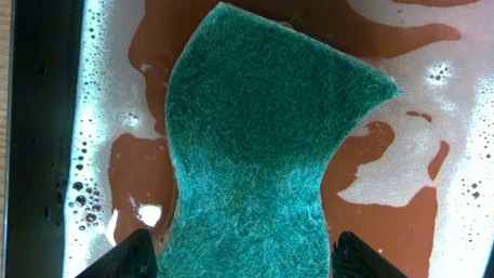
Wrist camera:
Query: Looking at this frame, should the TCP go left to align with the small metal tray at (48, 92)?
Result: yes
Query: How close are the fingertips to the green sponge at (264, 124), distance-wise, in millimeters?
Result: 39 mm
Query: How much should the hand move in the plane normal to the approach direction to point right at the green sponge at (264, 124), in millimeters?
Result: right 7 mm / up 22 mm
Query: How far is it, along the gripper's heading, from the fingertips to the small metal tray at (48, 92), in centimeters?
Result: 3.6 cm
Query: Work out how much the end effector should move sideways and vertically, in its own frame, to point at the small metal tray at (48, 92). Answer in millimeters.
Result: left 64 mm / up 32 mm
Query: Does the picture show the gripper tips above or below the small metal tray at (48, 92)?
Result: below
